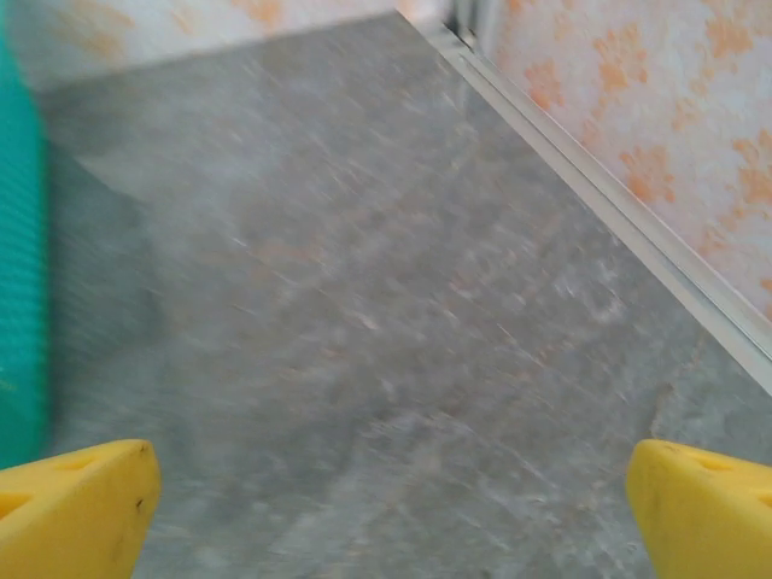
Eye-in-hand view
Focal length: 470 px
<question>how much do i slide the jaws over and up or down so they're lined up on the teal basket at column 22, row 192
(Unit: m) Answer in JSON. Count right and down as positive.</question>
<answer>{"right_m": -0.207, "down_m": -0.005}</answer>
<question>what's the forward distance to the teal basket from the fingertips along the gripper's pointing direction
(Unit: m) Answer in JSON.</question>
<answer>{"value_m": 0.189}</answer>
